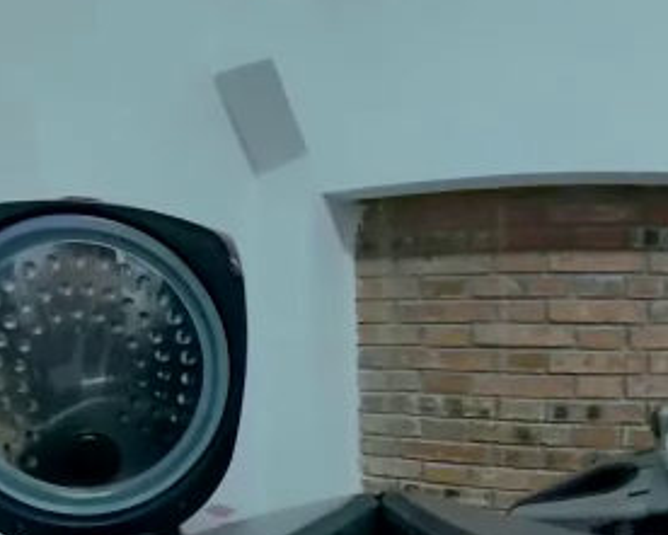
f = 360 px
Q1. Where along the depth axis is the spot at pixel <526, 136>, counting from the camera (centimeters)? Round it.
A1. about 67 cm

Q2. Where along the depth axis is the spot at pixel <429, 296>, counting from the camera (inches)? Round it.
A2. about 34 in

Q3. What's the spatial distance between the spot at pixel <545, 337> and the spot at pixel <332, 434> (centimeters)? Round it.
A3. about 55 cm

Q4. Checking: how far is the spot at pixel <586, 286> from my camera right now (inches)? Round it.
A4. about 28 in

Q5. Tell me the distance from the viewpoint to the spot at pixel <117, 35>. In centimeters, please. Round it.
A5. about 53 cm

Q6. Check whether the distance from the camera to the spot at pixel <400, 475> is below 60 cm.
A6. no

